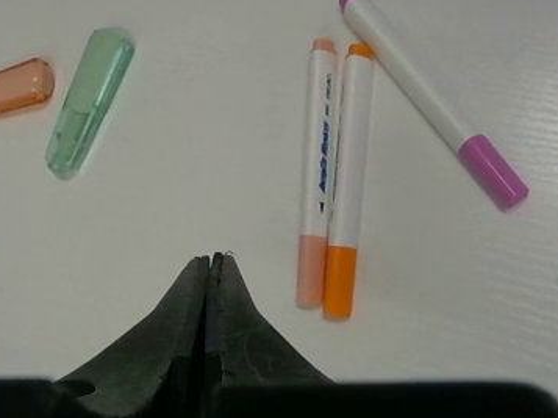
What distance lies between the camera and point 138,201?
1.053 feet

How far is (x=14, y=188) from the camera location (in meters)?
0.357

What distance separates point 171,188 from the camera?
314 mm

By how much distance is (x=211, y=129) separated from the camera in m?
0.310

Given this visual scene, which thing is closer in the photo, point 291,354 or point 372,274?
point 291,354

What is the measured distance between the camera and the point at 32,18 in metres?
0.373

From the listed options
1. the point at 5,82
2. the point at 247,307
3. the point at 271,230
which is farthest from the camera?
the point at 5,82

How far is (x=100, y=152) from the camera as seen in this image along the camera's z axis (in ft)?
1.101

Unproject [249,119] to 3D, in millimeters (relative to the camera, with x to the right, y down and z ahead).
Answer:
(-15, -44, 303)

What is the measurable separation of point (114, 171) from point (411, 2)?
0.567ft

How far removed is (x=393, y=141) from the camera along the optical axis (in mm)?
274

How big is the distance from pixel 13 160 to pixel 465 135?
0.257 metres

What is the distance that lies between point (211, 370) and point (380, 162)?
0.203m

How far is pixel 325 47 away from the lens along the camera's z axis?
0.941 ft

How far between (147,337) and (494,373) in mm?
188

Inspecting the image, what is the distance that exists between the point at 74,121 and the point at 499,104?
0.712 feet

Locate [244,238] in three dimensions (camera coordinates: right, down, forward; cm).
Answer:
(-1.7, 1.4, 29.4)

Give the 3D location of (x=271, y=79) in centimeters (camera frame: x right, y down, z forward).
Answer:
(-0.4, -6.3, 30.1)

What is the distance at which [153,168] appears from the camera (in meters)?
0.320

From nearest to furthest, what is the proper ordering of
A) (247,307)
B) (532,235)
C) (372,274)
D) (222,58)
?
1. (247,307)
2. (532,235)
3. (372,274)
4. (222,58)

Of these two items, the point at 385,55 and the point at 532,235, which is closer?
the point at 532,235

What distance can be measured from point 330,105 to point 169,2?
0.117m

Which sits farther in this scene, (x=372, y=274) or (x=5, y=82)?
(x=5, y=82)
